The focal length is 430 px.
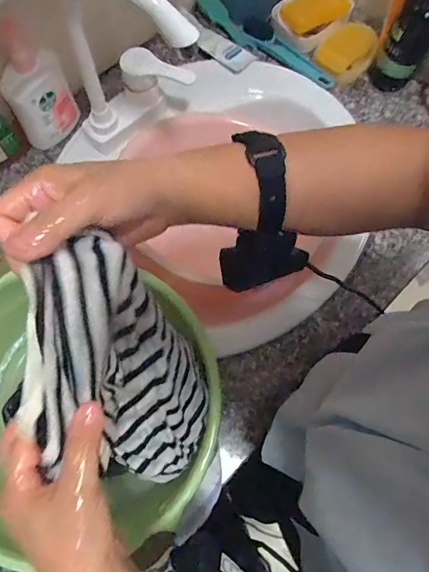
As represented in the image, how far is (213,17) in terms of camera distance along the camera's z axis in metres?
0.76

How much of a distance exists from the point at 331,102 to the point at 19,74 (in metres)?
0.48

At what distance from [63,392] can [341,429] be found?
20.8cm

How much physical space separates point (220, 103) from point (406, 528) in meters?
0.65

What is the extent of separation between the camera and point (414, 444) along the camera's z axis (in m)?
0.27

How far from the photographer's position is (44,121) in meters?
0.61

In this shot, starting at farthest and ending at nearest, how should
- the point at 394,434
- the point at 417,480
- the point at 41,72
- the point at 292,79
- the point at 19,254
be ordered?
the point at 292,79, the point at 41,72, the point at 394,434, the point at 417,480, the point at 19,254

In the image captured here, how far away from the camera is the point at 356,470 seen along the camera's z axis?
0.30 m

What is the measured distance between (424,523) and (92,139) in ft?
2.04

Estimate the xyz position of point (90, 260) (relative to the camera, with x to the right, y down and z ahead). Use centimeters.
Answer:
(-8.1, -1.7, 27.4)

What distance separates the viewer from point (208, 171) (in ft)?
0.95

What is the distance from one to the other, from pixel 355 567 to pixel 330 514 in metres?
0.04

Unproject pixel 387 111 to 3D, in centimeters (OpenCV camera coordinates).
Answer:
(29.2, -29.5, 73.2)

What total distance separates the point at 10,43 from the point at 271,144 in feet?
1.38

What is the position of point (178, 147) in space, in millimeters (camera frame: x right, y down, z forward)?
(-60, -228, 693)

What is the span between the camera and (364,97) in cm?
73.4

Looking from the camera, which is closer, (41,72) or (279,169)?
(279,169)

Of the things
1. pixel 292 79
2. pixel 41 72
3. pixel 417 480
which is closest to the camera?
pixel 417 480

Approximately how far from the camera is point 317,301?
1.992 ft

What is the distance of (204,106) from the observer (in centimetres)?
70.8

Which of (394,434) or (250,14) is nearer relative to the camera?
(394,434)

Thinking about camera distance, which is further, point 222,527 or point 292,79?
point 292,79

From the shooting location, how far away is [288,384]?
58.4cm
